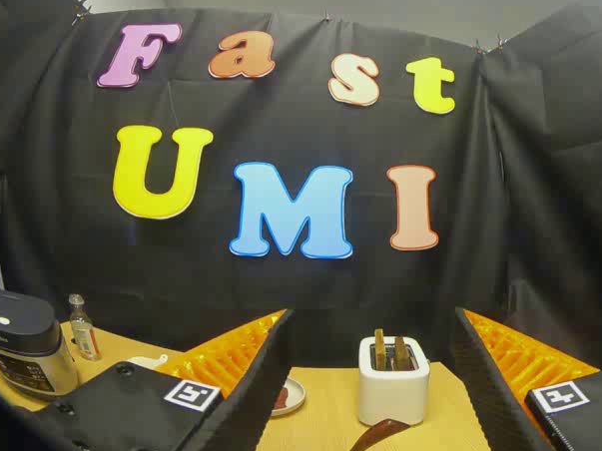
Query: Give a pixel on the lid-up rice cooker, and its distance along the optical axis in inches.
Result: I can't spot any lid-up rice cooker.
